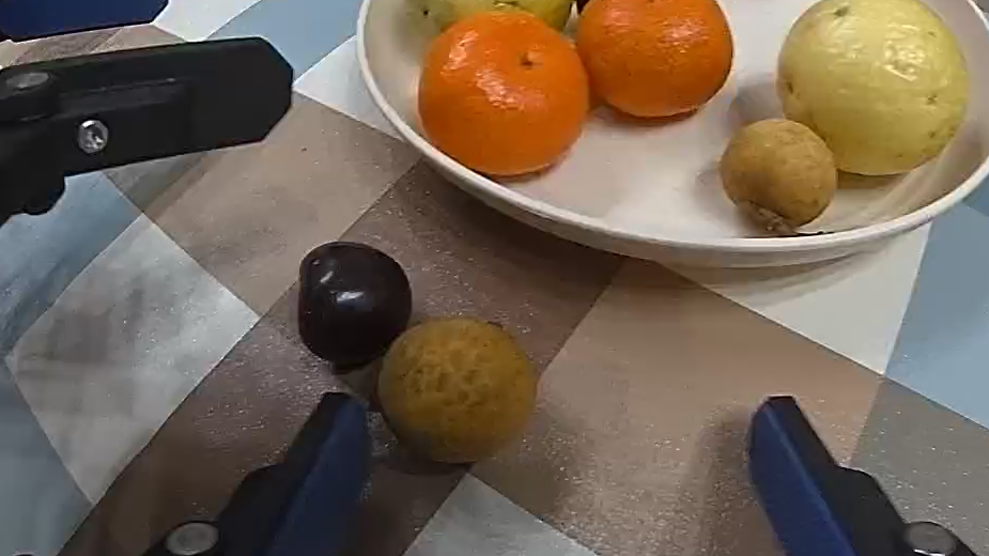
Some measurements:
I want to know how far the plate seen at 635,187 is from the camera. -> ~0.161 m.
Determine whether the small dark fruit seen at 356,298 is narrower than 0.01 m. Reply YES or NO. -> NO.
how far away is the yellow-green round fruit seen at 874,72 from the camera in this shot -> ~0.128 m.
What is the depth value of the small dark fruit seen at 356,298? -> ~0.125 m.
